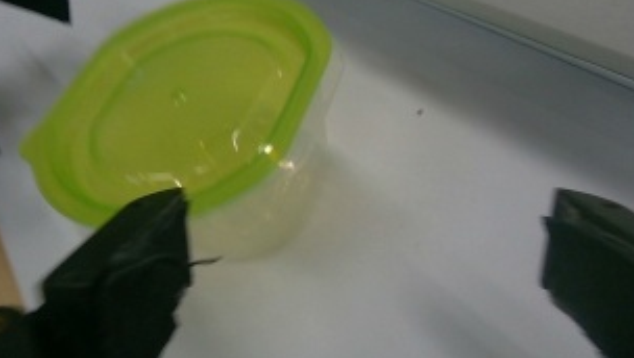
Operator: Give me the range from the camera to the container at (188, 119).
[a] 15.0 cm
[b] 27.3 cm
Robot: a
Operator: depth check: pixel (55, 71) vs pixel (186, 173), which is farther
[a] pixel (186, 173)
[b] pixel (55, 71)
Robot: b
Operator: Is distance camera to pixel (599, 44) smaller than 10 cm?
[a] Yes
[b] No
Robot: b
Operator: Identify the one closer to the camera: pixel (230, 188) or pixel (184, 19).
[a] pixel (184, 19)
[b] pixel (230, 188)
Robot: b
